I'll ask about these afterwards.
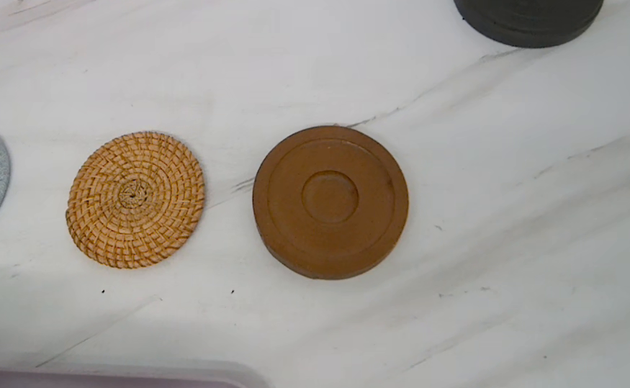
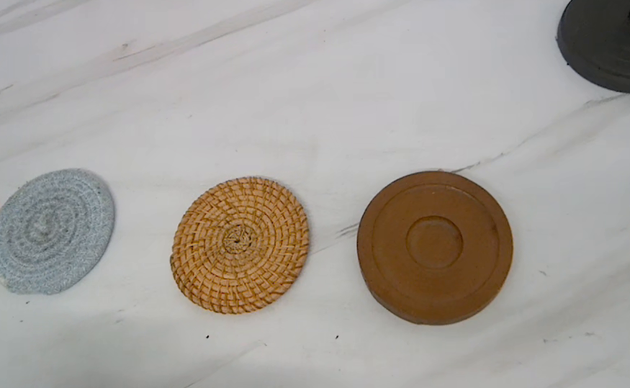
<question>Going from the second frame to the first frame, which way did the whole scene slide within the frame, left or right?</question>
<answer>left</answer>
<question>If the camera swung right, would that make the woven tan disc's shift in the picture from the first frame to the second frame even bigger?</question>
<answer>no</answer>
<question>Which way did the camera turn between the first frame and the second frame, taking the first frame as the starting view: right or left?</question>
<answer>left</answer>
